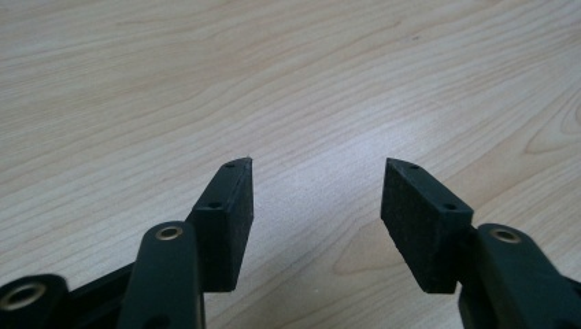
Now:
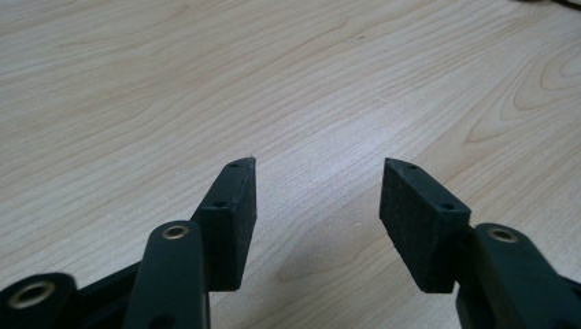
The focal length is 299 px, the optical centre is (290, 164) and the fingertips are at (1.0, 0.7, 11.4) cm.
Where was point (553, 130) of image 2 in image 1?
out of view
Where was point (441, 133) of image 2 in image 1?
[499, 142]
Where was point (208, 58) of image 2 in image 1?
[262, 46]
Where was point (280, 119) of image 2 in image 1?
[335, 114]
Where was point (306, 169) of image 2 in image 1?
[360, 165]
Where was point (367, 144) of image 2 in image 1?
[422, 146]
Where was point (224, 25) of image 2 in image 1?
[277, 15]
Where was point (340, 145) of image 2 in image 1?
[395, 145]
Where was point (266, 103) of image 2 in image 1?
[320, 96]
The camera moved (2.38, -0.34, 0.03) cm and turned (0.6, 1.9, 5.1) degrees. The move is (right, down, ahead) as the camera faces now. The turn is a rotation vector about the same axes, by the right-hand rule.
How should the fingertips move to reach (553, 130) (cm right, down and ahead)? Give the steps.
Match in image 1: out of view, so can't triangulate
Depth by eye: about 17.3 cm
Right of the camera: about 15.4 cm
Down from the camera: about -2.0 cm
From the fingertips = (right, down, depth) - fingertips = (15.4, -2.0, 17.3) - (1.0, 0.7, 11.4) = (14.4, -2.7, 5.9) cm
Between the fingers? no
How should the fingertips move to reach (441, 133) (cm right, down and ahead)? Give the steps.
Match in image 1: (499, 142)
Lens distortion: small
Corrected for the turn = (499, 142) rotated by (-0.6, -1.9, -5.1) degrees = (482, 128)
Parallax in x = 482 - 441 = 41 px
Pixels from centre = 482 - 290 = 192 px
Depth = (focal length * move right - pixels from centre * move ahead) / parallax = (299 * 2.38 - 192 * 0.03) / 41 = (711.62 - 5.76) / 41 = 705.86 / 41 = 17.2 cm
Right of the camera = (x - centre x) * depth / focal length = (441 - 290) * 17.2 / 299 = 8.7 cm
Down from the camera = (y - centre y) * depth / focal length = (133 - 164) * 17.2 / 299 = -1.8 cm
From the fingertips = (right, down, depth) - fingertips = (8.7, -1.8, 17.2) - (1.0, 0.7, 11.4) = (7.7, -2.5, 5.8) cm
Between the fingers? no
